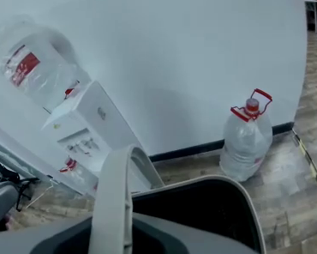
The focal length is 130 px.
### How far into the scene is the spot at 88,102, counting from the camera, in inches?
About 19.6 inches

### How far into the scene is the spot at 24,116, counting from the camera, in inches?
About 21.6 inches

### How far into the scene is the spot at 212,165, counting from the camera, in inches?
About 35.7 inches

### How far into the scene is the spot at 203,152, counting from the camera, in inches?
About 39.1 inches

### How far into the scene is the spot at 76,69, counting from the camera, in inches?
About 19.6 inches

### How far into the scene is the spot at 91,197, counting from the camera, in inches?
About 38.8 inches

